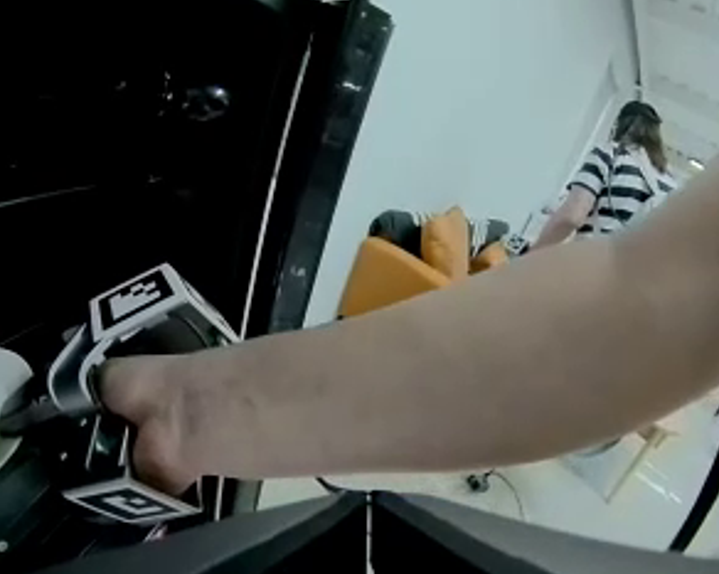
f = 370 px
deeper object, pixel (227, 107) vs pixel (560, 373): Pixel (227, 107).
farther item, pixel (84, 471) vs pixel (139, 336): Pixel (139, 336).
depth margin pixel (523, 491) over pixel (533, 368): 132.4 cm.
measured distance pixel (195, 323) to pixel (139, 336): 3.6 cm.
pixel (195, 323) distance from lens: 22.7 cm.
